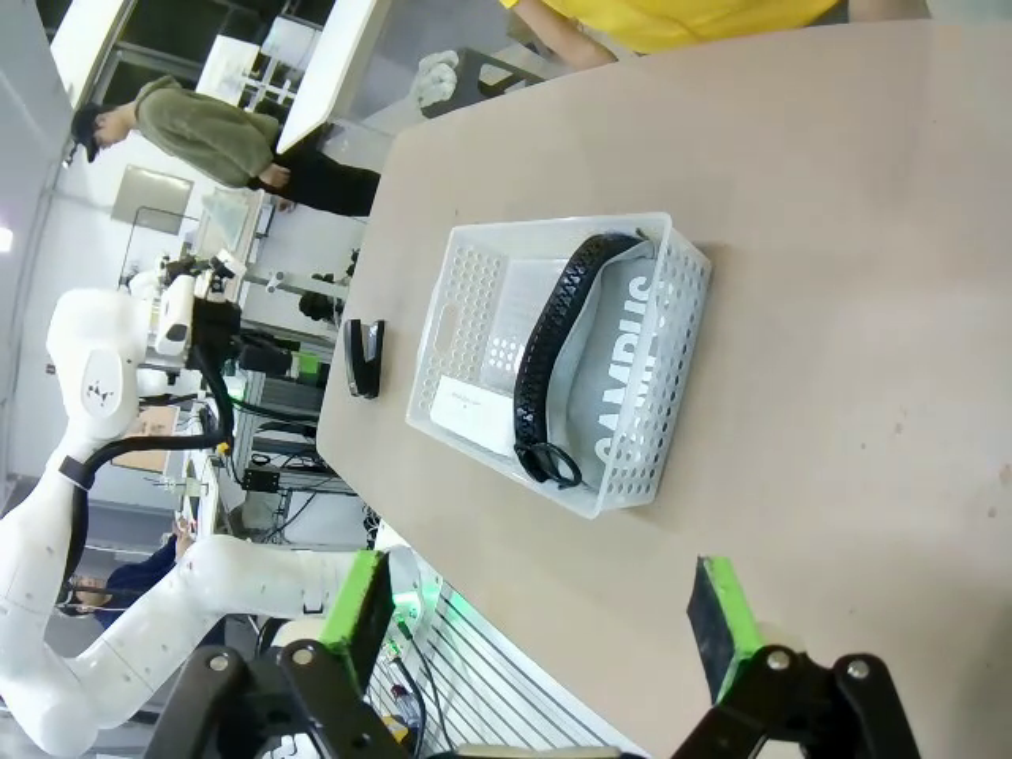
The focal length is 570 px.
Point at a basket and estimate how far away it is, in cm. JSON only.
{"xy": [451, 309], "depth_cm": 59.3}
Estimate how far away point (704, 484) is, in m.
0.391
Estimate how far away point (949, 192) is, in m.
0.266
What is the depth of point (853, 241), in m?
0.321
